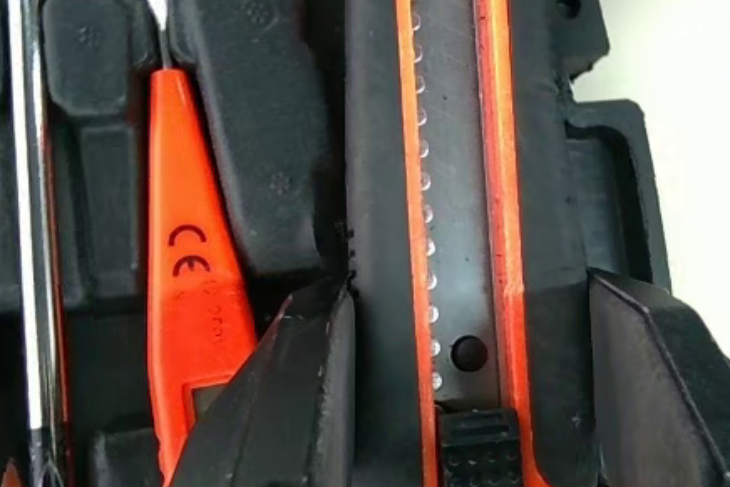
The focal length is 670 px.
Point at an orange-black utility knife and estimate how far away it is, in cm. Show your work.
Pixel: (432, 57)
Endpoints: (351, 247), (581, 249)
Size in pixels = √((581 − 351)² + (249 − 247)²) = 230 px
Physical size ≈ 3.7 cm
Depth = focal length × physical size / size in pixels = 670 × 3.7 / 230 = 10.8 cm
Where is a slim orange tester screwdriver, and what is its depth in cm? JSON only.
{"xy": [193, 276], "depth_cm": 9.7}
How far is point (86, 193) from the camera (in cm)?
9.9
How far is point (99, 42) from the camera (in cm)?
9.9
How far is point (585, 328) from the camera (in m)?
0.106
